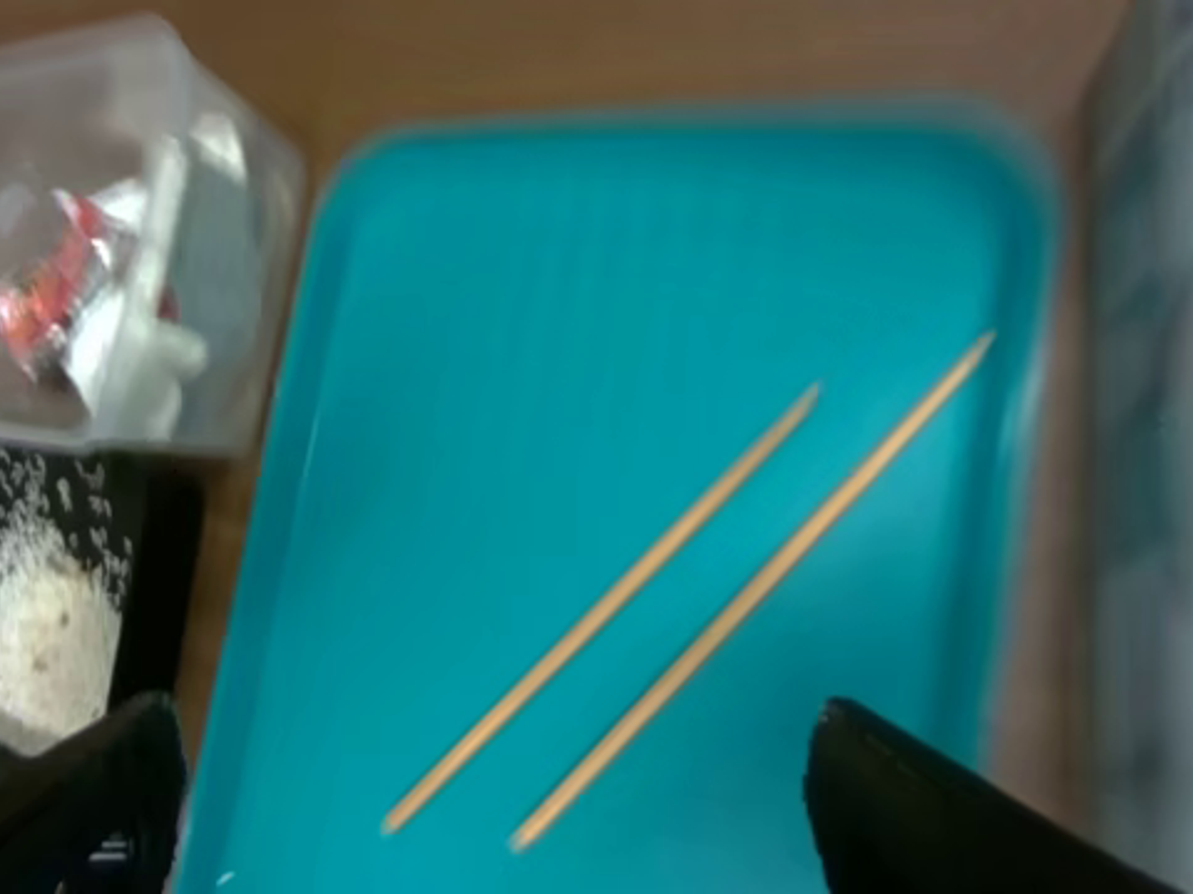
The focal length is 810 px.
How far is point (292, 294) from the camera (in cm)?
41.2
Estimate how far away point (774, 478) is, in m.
0.287
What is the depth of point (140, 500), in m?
0.394
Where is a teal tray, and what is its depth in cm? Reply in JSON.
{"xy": [595, 281], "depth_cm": 33.3}
